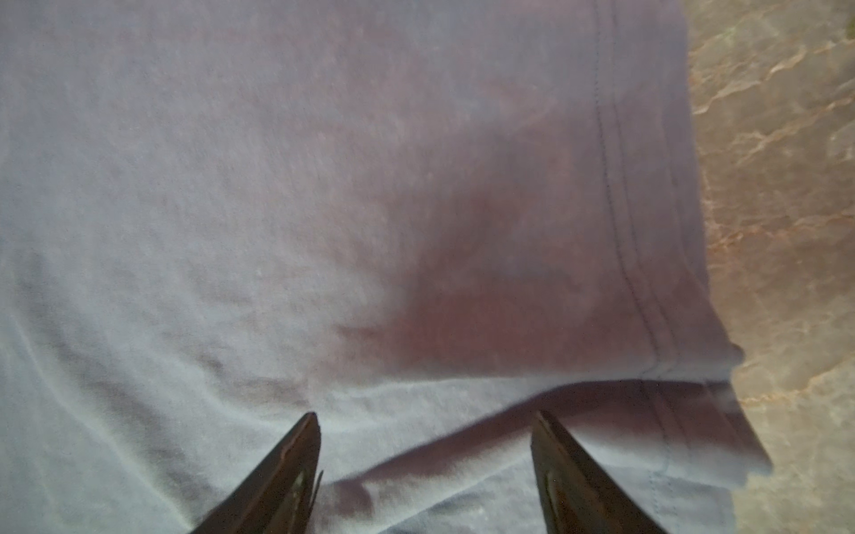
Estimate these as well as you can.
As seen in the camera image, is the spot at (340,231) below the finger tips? No.
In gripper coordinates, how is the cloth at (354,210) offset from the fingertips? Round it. Left 3 cm, up 5 cm, forward 7 cm.
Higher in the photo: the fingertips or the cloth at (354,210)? The cloth at (354,210).
